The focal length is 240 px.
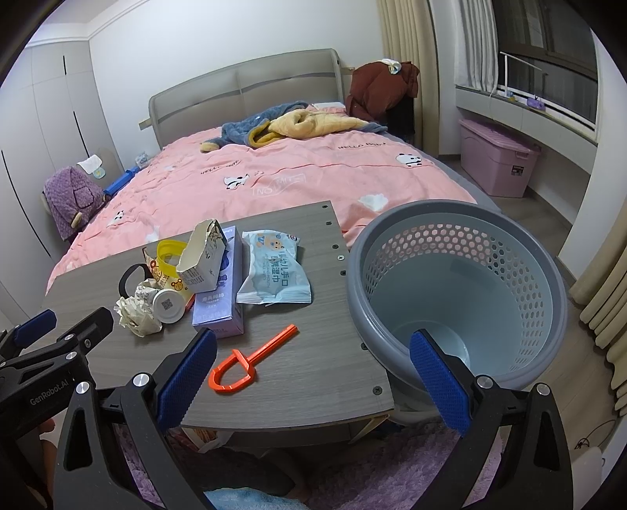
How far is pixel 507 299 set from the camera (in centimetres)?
26.6

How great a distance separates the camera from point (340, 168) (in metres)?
0.592

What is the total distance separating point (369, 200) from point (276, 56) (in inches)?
81.83

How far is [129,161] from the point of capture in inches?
77.87

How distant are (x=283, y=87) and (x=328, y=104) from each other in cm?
46.1

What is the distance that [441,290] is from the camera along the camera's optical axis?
38.1cm

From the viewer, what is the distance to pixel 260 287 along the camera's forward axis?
23.5 cm

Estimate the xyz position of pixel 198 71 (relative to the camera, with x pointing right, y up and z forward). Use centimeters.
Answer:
(-109.9, 181.2, 154.5)

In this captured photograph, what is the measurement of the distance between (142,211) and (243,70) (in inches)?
71.62

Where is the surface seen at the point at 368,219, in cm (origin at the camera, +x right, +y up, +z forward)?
(11.5, 9.1, 48.7)

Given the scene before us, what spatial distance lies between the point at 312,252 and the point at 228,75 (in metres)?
2.276

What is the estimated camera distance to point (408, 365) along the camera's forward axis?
15.7 centimetres

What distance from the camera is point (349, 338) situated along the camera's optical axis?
8.15 inches

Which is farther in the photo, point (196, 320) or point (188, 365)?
point (196, 320)

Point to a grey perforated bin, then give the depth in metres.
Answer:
(459, 294), 0.367 metres

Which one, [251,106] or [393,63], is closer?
[393,63]

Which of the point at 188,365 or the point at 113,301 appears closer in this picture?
the point at 188,365

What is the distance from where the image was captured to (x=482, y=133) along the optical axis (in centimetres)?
124.3

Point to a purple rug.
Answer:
(392, 471)

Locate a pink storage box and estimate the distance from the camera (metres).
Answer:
(498, 161), 1.191 metres
